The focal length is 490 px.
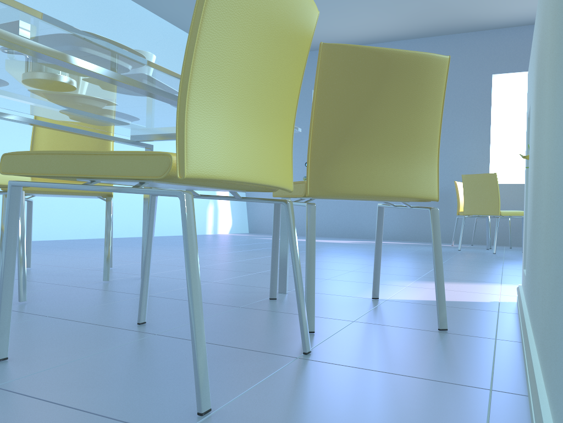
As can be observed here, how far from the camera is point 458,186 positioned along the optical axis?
5.25 m

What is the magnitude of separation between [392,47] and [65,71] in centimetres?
571

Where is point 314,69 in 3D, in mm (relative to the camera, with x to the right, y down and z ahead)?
(442, -1921, 6590)

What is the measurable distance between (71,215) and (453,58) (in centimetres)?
461

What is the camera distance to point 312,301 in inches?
46.4

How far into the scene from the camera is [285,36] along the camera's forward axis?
0.87 m

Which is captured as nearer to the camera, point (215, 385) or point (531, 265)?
point (215, 385)

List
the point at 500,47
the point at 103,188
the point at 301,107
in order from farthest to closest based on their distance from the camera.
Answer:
the point at 301,107 → the point at 500,47 → the point at 103,188

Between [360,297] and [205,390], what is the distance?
111cm

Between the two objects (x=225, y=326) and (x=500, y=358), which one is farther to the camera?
(x=225, y=326)

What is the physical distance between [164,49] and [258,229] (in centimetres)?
268

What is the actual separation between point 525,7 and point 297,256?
524 centimetres

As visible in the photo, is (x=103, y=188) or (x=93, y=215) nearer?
(x=103, y=188)

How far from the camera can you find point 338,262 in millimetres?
2946

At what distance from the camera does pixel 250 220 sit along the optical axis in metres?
6.96

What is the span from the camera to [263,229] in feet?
22.5

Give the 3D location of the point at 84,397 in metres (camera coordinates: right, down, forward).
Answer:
(-0.30, 0.28, 0.73)

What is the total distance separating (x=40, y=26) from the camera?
0.80 meters

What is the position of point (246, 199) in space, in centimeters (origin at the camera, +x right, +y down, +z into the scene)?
(-8, -3, 105)

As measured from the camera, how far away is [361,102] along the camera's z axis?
1206 mm

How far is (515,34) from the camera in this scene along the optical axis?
18.2ft

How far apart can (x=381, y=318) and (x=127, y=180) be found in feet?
2.80

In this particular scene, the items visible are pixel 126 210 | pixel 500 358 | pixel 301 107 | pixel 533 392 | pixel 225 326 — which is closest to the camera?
pixel 533 392
